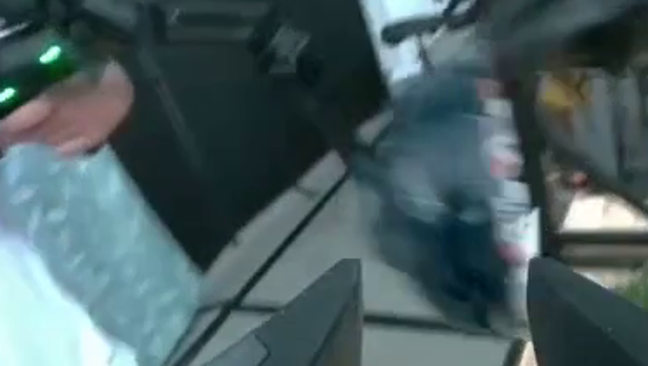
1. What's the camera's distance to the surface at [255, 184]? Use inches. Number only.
140.0
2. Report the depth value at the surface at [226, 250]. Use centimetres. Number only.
336.8
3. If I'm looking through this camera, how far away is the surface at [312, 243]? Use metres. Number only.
3.328
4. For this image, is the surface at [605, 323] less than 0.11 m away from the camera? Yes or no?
yes
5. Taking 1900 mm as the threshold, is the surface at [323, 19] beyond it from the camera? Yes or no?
yes
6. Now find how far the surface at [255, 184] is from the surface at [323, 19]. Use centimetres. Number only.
113.3
